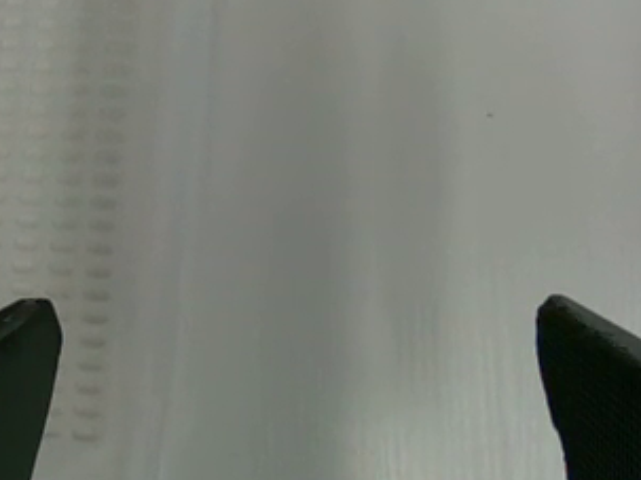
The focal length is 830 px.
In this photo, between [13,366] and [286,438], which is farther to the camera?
[286,438]

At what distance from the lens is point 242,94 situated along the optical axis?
1.144 feet

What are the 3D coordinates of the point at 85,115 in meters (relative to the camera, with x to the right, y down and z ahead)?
(-0.100, -0.053, 0.346)

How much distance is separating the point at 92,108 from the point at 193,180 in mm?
54

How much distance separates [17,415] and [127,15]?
256 mm

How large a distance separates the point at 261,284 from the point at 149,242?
0.050 m

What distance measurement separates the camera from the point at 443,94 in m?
0.349

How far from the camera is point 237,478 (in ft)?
1.105

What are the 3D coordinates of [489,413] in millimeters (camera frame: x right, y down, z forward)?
(68, 70, 340)

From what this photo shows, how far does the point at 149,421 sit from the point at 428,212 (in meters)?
0.144

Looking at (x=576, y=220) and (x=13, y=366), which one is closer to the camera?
(x=13, y=366)

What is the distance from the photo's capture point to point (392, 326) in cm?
34.2

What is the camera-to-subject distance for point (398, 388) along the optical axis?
0.340 meters

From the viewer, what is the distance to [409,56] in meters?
0.350

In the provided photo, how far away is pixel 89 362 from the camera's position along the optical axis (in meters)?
0.339

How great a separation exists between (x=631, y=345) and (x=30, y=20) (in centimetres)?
30.7

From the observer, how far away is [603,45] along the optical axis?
35.1 cm

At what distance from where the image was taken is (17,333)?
0.423 ft

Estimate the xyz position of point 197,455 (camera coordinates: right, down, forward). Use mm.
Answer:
(-50, 88, 338)

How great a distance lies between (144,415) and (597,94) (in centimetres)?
23.1
